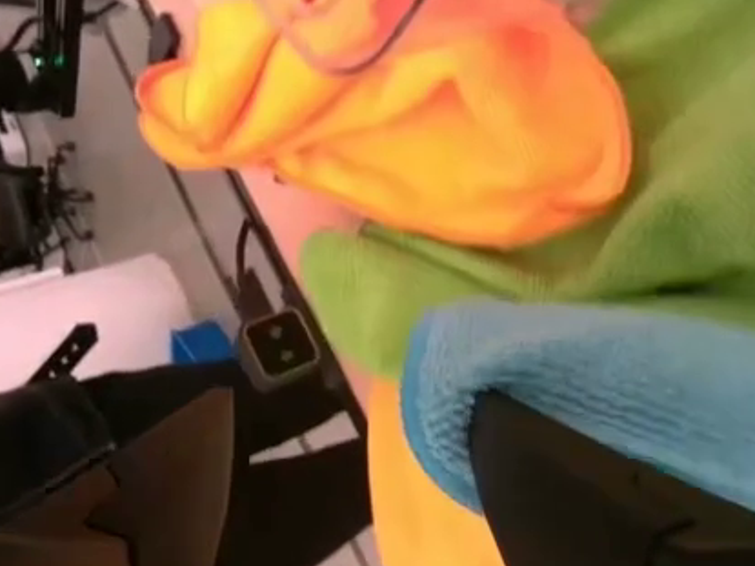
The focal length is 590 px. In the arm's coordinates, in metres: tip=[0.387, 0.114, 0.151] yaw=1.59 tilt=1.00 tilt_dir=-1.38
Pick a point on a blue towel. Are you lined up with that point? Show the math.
Blue towel: at (750, 408)
Where the gripper would land, going straight down: (671, 275)
Gap right in the picture ≈ 0.041 m
Gap up in the picture ≈ 0.003 m
Picture right, in the arm's axes = (cos(yaw), sin(yaw)) = (cos(1.59), sin(1.59)) = (-0.019, 1.000)
Picture up, in the arm's axes = (-sin(yaw), cos(yaw)) = (-1.000, -0.019)
Move = gap right · picture right + gap up · picture up = 0.041 · (-0.019, 1.000) + 0.003 · (-1.000, -0.019) = (-0.004, 0.041) m
Target = tip + move = (0.387, 0.114) + (-0.004, 0.041) = (0.383, 0.155) m
Length of the move = √((-0.004)² + 0.041²) = 0.041 m
Lined up (within 0.02 m)? 0.041 ≥ 0.02, so no
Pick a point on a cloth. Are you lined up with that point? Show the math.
Cloth: at (492, 108)
Where the gripper would land, going straight down: (671, 275)
Gap right in the picture ≈ -0.080 m
Gap up in the picture ≈ 0.031 m
Picture right, in the arm's axes = (cos(yaw), sin(yaw)) = (cos(1.59), sin(1.59)) = (-0.019, 1.000)
Picture up, in the arm's axes = (-sin(yaw), cos(yaw)) = (-1.000, -0.019)
Move = gap right · picture right + gap up · picture up = -0.080 · (-0.019, 1.000) + 0.031 · (-1.000, -0.019) = (-0.029, -0.081) m
Target = tip + move = (0.387, 0.114) + (-0.029, -0.081) = (0.358, 0.033) m
Length of the move = √((-0.029)² + (-0.081)²) = 0.086 m
Lined up (within 0.02 m)? 0.086 ≥ 0.02, so no
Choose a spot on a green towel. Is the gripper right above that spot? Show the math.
Green towel: at (741, 239)
Where the gripper would land, going straight down: (671, 275)
Gap right in the picture ≈ 0.015 m
Gap up in the picture ≈ 0.017 m
Picture right, in the arm's axes = (cos(yaw), sin(yaw)) = (cos(1.59), sin(1.59)) = (-0.019, 1.000)
Picture up, in the arm's axes = (-sin(yaw), cos(yaw)) = (-1.000, -0.019)
Move = gap right · picture right + gap up · picture up = 0.015 · (-0.019, 1.000) + 0.017 · (-1.000, -0.019) = (-0.017, 0.015) m
Target = tip + move = (0.387, 0.114) + (-0.017, 0.015) = (0.370, 0.129) m
Length of the move = √((-0.017)² + 0.015²) = 0.023 m
Lined up (within 0.02 m)? 0.023 ≥ 0.02, so no
